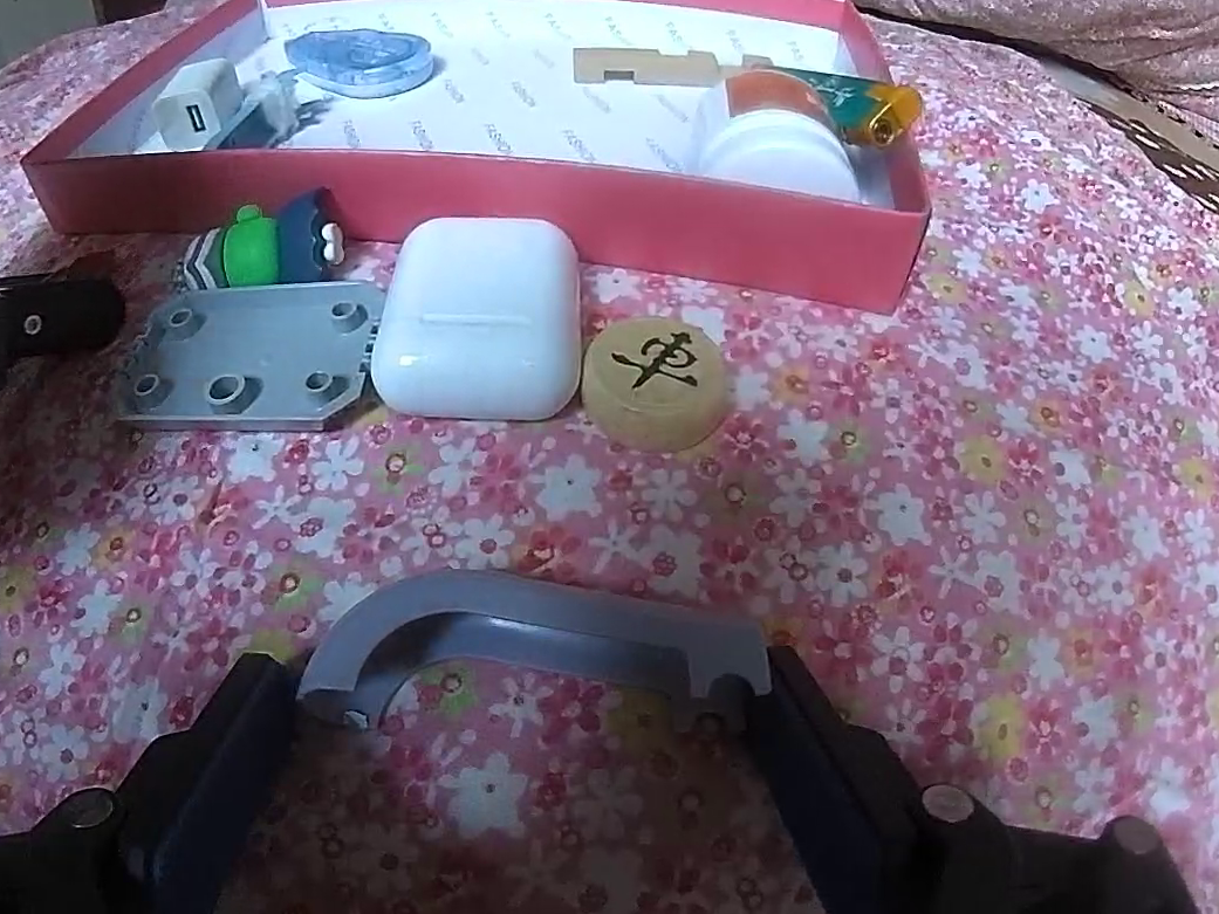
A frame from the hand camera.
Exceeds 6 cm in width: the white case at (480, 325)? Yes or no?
no
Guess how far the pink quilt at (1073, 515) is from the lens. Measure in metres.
approx. 0.128 m
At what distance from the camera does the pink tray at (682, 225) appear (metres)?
approx. 0.162 m
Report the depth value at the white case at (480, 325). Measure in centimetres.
approx. 14.4 cm
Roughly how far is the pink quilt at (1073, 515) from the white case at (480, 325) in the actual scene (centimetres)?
approx. 14.0 cm
